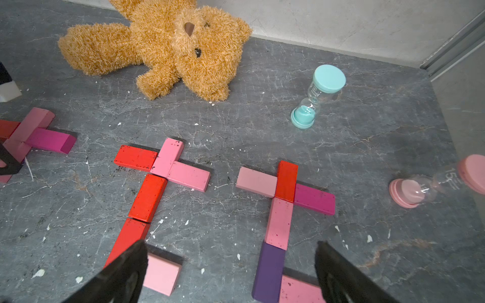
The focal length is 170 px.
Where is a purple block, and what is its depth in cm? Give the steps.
Position in the image: (269, 272)
Edge pixels: (256, 270), (282, 275)
Size in the image = √((282 - 256)² + (275 - 270)²) = 26 px
Actual size ≈ 3.3 cm
Depth = focal length × actual size / size in the image = 170 × 3.3 / 26 = 21.6 cm
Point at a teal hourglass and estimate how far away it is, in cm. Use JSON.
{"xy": [314, 96], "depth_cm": 26.1}
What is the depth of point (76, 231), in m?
0.237
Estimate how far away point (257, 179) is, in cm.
26.2
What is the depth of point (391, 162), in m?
0.300
